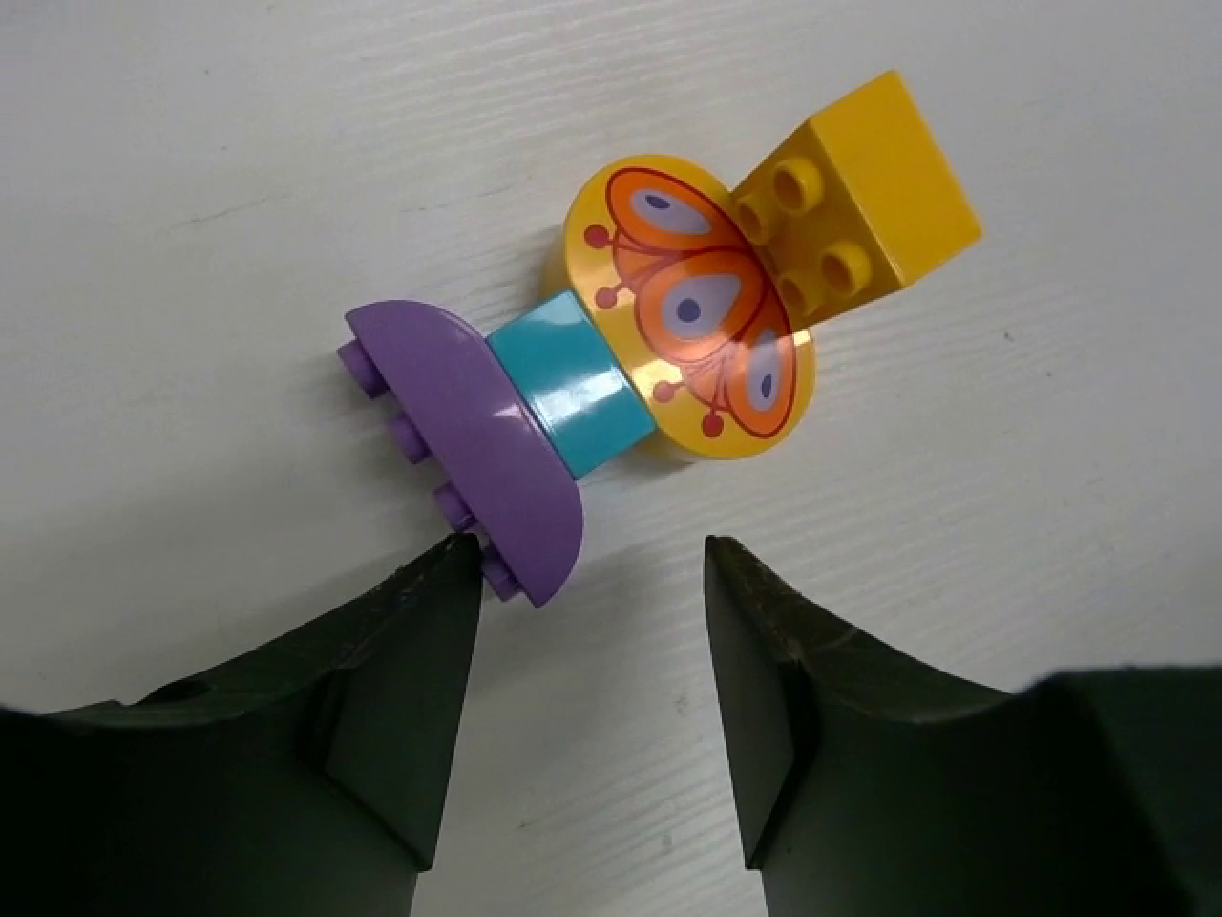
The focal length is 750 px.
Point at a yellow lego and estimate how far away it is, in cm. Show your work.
Position in the image: (854, 209)
Opposite edges: (762, 257), (940, 153)
Span in the image = √((940 − 762)² + (257 − 153)²) = 206 px
Real span ≈ 3.3 cm
Depth = focal length × real span / span in the image = 750 × 3.3 / 206 = 12.0 cm
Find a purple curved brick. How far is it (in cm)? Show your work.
Position in the image: (468, 415)
Opposite edges: (382, 302), (565, 580)
Span in the image = √((565 − 382)² + (580 − 302)²) = 333 px
Real span ≈ 5.8 cm
Depth = focal length × real span / span in the image = 750 × 5.8 / 333 = 13.1 cm
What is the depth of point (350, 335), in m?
0.158
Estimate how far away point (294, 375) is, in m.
0.156
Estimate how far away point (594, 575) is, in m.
0.170
